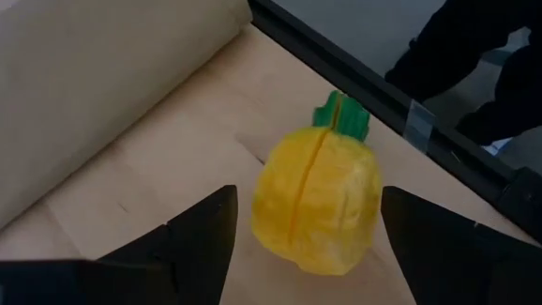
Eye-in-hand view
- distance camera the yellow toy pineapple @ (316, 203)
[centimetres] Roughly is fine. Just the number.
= 10
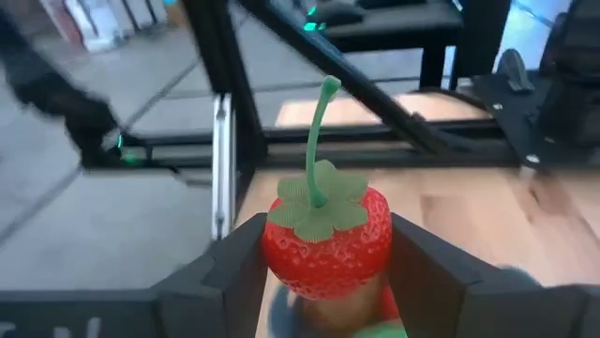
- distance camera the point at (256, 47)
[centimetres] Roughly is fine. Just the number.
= 349
